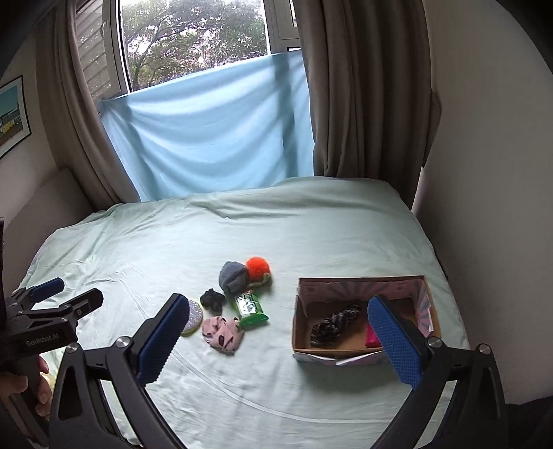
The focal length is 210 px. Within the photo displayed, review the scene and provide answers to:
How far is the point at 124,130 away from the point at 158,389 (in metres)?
1.341

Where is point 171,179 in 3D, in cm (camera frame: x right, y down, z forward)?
(-65.8, -35.8, 118.2)

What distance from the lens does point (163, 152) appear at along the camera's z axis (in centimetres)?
106.0

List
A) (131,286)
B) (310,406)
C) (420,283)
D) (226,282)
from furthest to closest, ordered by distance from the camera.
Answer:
(131,286) > (226,282) > (420,283) > (310,406)

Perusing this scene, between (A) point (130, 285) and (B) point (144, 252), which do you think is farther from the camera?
(B) point (144, 252)

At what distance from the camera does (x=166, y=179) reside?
118.4cm

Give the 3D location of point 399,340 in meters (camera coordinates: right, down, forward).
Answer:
(0.054, 0.046, 0.073)

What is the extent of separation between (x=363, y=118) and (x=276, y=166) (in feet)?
1.797

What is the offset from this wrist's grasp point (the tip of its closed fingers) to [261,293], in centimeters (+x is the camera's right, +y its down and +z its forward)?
(-4.3, 12.3, 44.4)

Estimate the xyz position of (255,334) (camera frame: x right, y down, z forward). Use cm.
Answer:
(-5.2, 24.6, 48.7)

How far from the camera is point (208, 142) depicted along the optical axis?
103.2cm

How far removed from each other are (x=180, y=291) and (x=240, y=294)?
210 mm

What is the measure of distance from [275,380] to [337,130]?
2.864 ft

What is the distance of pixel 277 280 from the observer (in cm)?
59.7

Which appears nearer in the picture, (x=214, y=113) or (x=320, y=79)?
(x=320, y=79)

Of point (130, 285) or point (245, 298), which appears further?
point (130, 285)

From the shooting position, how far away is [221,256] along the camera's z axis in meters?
0.692

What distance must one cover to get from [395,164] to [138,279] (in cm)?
122.7

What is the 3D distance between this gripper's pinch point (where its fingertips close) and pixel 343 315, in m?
0.378

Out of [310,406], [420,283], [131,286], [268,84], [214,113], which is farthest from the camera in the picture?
[214,113]

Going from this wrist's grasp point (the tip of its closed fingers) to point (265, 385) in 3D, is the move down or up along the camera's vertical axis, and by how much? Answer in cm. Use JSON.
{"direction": "down", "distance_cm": 29.6}

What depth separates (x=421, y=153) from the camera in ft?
2.428

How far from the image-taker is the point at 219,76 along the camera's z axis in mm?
791

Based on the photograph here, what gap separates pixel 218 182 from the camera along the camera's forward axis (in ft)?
3.950

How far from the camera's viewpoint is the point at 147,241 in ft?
2.622

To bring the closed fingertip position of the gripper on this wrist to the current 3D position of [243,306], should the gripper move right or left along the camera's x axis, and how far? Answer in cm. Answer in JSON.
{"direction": "left", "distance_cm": 8.7}

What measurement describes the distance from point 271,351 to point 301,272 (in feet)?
0.803
